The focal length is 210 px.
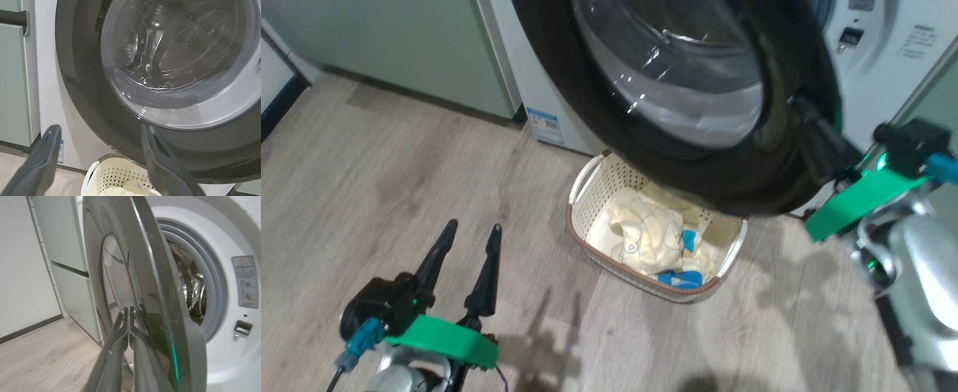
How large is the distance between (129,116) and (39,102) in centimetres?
25.9

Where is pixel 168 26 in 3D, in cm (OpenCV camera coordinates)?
(7.9, -15.1, 46.0)

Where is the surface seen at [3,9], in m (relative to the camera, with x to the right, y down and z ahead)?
(-0.284, -0.198, 0.431)

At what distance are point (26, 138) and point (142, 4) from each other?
53.1 cm

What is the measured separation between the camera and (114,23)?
1.488 ft

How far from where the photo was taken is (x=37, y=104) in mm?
593

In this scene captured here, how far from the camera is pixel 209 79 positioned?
0.511 m

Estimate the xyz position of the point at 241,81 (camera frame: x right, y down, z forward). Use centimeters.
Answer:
(24.3, -3.5, 49.9)

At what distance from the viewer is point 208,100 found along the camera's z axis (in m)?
0.529

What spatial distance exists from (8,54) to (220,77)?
51.1cm

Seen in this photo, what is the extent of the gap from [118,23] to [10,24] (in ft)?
0.833

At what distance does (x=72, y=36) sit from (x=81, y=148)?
361 mm

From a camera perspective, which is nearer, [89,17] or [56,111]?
[89,17]

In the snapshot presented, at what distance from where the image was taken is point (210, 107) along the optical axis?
53.0cm

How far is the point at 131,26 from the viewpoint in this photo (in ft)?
1.520

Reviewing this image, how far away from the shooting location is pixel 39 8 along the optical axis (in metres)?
0.424

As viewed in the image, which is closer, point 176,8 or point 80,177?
point 176,8

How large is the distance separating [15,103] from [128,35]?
0.376 m

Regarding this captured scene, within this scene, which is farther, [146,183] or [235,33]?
[146,183]

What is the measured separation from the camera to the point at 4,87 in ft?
1.786

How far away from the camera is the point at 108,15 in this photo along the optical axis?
43.7cm
